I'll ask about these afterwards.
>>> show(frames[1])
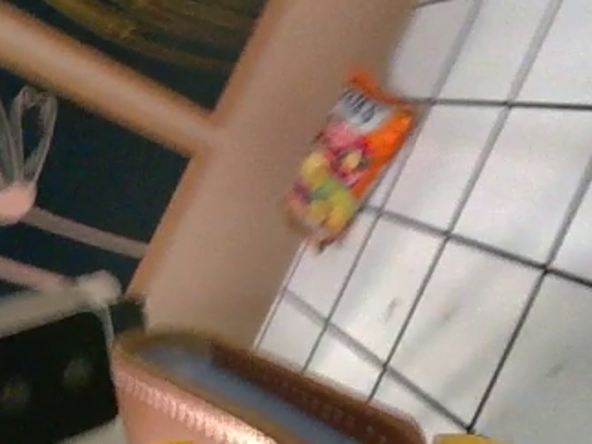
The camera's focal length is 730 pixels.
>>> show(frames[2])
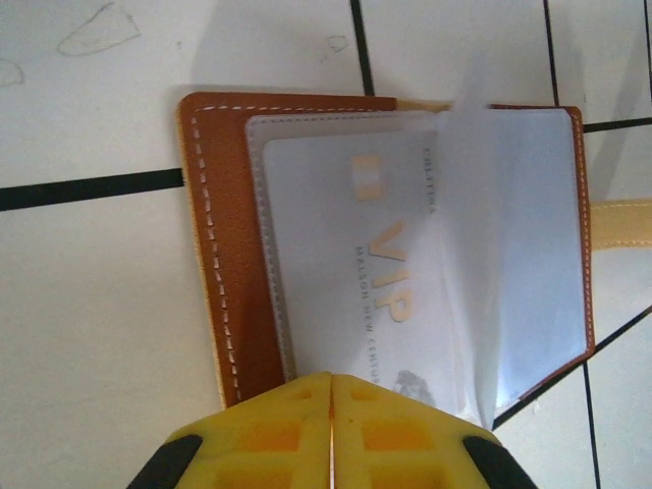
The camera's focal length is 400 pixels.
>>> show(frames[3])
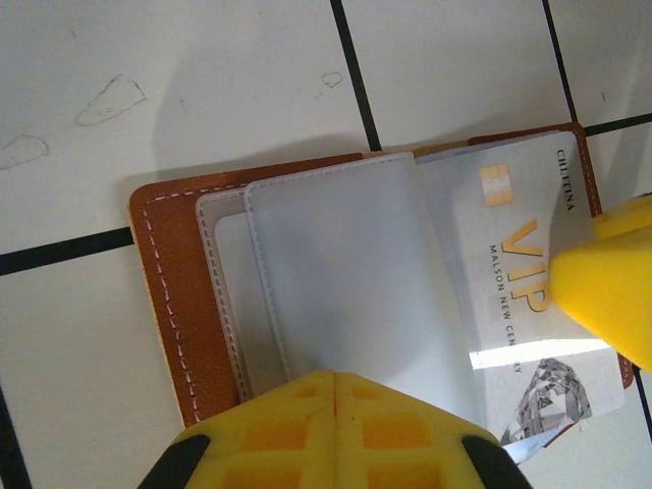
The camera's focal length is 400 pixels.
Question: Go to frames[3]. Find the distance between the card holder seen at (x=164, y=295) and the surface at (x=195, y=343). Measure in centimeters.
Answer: 1.2 centimetres

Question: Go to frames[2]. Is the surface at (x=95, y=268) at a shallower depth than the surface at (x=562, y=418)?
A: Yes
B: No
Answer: A

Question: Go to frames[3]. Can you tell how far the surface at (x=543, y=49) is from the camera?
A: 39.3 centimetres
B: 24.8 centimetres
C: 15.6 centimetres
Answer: C

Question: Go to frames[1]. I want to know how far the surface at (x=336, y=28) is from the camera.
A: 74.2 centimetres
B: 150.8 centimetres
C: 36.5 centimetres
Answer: A

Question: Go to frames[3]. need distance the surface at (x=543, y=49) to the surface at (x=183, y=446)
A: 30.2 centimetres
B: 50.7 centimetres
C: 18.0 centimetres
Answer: C

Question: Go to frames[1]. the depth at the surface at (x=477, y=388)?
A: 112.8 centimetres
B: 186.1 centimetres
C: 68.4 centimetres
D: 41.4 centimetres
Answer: D

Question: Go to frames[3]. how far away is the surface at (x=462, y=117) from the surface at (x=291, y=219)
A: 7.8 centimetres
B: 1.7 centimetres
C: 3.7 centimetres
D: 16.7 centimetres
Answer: A

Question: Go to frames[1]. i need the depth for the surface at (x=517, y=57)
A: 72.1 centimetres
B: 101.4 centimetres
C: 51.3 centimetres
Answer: C

